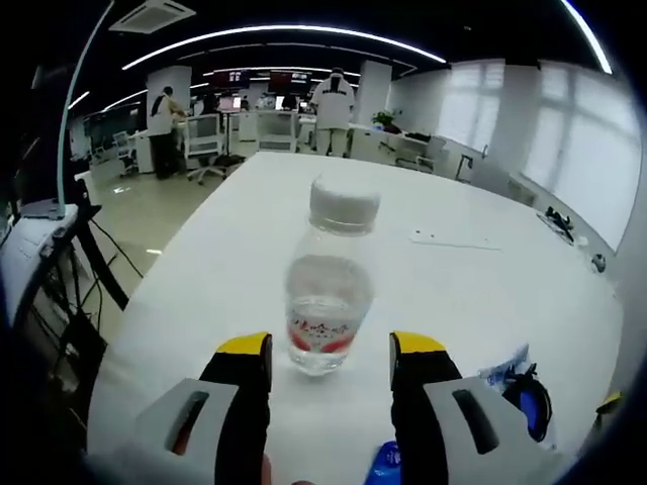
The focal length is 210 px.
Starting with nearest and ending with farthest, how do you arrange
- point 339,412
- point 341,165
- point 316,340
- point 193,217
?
point 316,340
point 339,412
point 193,217
point 341,165

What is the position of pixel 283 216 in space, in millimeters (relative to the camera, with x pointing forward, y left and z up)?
(409, 92, 48)

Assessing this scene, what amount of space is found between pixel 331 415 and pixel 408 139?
11.158ft

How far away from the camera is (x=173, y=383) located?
0.13 metres

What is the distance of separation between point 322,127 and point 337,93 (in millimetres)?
486

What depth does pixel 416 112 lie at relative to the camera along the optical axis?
4.25 meters

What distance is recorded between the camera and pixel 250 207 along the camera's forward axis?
16.72 inches

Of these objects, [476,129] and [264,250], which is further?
[476,129]

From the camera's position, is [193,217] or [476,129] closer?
[193,217]

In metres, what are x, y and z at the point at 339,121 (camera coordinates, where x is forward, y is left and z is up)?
(2.353, -0.103, 1.477)

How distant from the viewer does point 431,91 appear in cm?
361.2

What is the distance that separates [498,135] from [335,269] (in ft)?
11.38

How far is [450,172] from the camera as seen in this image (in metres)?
2.81

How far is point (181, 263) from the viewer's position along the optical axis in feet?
0.87

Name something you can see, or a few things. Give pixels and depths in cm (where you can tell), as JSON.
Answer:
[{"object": "flat white strip", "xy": [450, 240], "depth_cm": 42.2}, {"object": "white table", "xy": [475, 293], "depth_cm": 29.3}, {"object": "clear water bottle", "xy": [327, 293]}]

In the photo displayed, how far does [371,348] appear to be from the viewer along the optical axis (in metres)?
0.21

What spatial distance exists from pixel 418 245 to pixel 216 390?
39.7 cm

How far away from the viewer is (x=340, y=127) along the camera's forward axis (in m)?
2.40
